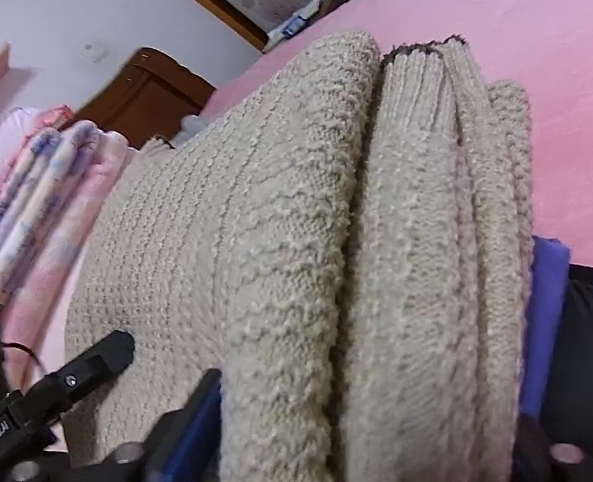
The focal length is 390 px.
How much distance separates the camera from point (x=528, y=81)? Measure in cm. 34.8cm.
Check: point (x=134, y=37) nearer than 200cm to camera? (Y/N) Y.
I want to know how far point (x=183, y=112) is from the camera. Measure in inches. 51.8in.
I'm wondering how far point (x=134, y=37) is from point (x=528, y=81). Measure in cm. 151.1cm.
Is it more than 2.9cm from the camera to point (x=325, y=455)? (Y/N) Y.
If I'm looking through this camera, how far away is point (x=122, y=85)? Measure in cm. 120.3cm.
